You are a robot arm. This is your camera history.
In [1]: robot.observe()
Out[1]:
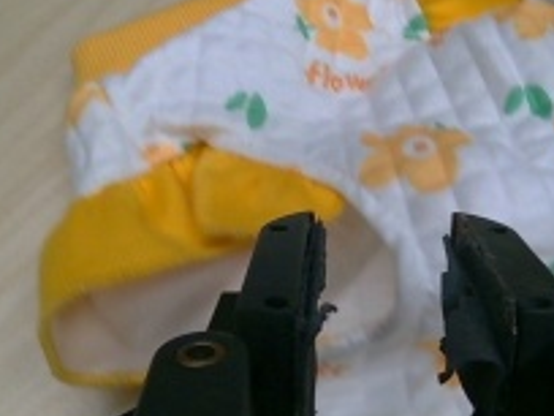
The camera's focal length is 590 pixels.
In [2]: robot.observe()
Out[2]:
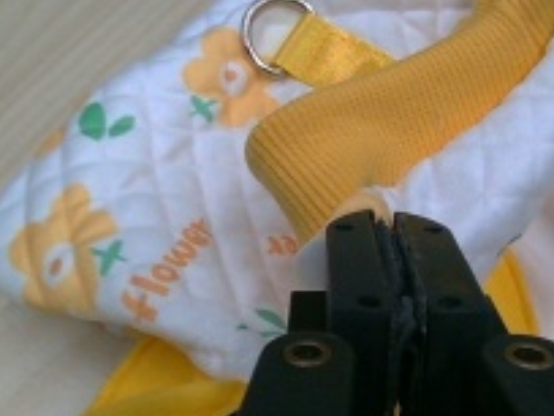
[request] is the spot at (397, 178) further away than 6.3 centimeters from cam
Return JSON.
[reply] {"answer": true}
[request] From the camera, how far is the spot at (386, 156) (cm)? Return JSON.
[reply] {"answer_cm": 10.2}
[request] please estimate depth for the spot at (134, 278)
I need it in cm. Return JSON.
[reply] {"answer_cm": 14.5}
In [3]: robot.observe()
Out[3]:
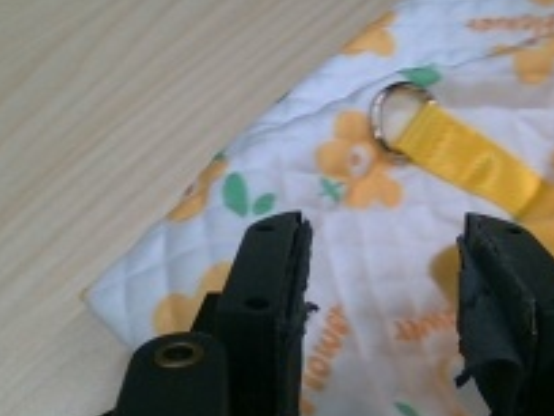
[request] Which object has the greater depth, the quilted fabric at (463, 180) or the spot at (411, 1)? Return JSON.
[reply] {"answer": "spot at (411, 1)"}
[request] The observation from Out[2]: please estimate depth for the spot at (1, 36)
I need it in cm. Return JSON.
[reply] {"answer_cm": 22.5}
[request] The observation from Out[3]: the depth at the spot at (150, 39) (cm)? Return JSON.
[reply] {"answer_cm": 24.3}
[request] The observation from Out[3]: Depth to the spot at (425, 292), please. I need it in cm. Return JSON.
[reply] {"answer_cm": 15.1}
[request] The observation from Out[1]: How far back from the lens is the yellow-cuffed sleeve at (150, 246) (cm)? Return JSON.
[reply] {"answer_cm": 14.6}
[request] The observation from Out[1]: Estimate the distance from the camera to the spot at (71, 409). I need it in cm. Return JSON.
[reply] {"answer_cm": 15.3}
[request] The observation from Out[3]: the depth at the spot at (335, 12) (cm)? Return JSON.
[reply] {"answer_cm": 25.1}
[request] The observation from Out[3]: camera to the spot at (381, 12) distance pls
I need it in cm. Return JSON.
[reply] {"answer_cm": 25.1}
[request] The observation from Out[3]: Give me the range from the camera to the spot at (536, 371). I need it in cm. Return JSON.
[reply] {"answer_cm": 7.0}
